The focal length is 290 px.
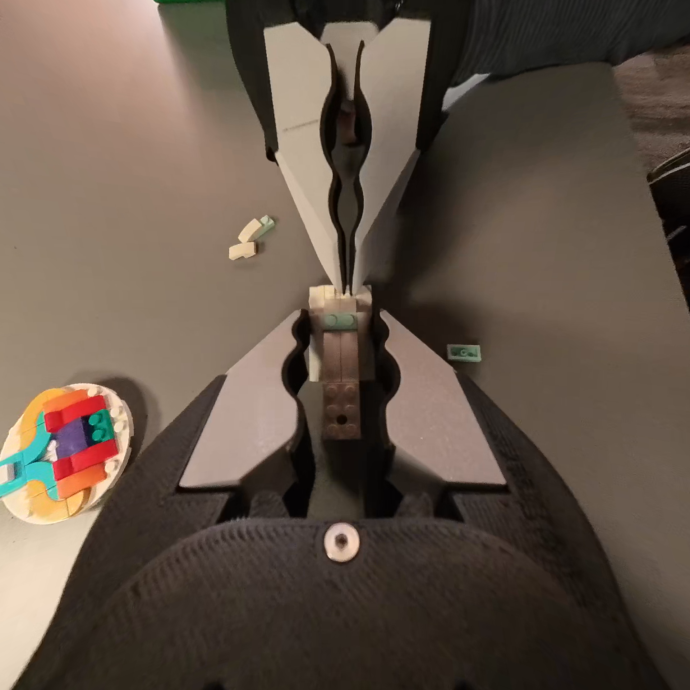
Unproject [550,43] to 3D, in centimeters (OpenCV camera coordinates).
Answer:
(14.3, -21.0, 20.2)

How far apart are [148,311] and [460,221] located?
198 mm

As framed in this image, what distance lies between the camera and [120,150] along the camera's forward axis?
0.225 meters

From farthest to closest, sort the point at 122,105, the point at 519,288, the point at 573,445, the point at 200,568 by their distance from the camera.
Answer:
the point at 122,105 > the point at 519,288 > the point at 573,445 > the point at 200,568

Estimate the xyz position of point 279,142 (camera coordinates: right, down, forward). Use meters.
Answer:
(-0.027, -0.083, 0.118)

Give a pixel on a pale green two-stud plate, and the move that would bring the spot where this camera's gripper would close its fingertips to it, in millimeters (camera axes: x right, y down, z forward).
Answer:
(339,320), offset (-3, 4, -17)

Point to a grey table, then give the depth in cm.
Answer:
(112, 187), 21.2 cm

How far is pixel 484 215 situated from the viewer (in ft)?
0.585

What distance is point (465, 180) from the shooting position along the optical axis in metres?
0.188

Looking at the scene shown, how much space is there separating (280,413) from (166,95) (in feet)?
1.017

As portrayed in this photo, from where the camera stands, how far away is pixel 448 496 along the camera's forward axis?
0.205 ft

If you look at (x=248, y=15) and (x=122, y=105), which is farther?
(x=122, y=105)

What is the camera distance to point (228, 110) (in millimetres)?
230

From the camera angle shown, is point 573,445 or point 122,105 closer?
point 573,445

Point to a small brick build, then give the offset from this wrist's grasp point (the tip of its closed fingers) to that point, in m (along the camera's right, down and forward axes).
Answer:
(340, 358), offset (-0.002, 0.021, -0.022)

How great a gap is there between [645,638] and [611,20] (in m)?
0.341

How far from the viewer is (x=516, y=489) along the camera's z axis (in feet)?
0.205

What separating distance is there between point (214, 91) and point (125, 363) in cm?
23.4

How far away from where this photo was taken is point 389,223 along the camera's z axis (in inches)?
5.10

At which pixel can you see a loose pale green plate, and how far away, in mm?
(464,352), 148 mm

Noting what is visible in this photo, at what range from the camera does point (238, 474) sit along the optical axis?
64mm
